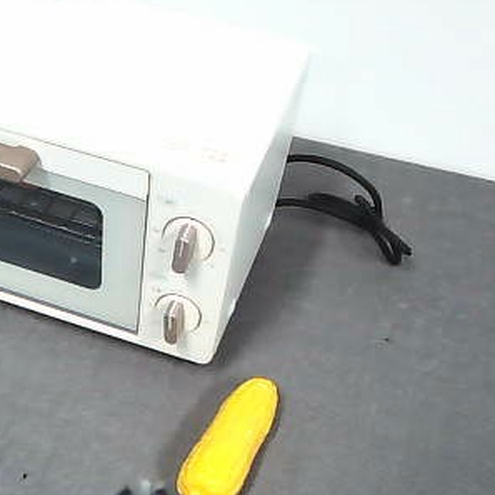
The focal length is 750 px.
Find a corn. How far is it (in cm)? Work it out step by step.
Pixel: (214, 470)
Edges: (205, 431), (254, 456)
Size in pixels = √((254 − 205)² + (456 − 431)²) = 55 px
Real size ≈ 4.0 cm
Depth = focal length × real size / size in pixels = 750 × 4.0 / 55 = 54.5 cm
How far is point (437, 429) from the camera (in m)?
0.625
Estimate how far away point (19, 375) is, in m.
0.625
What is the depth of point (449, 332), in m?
0.698
